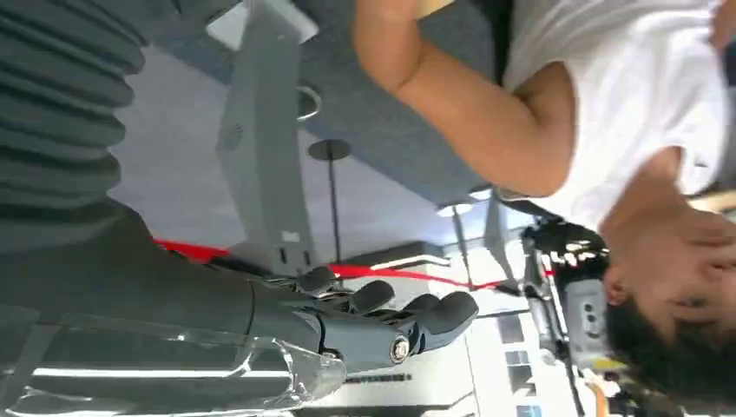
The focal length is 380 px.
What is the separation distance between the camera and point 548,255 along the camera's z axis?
1.661m

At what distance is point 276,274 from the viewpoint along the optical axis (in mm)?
1017

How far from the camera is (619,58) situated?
542mm

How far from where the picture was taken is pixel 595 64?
0.543 metres

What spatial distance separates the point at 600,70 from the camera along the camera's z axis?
54.2 centimetres

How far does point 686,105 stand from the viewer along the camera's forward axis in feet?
1.874

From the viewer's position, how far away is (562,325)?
5.034 feet
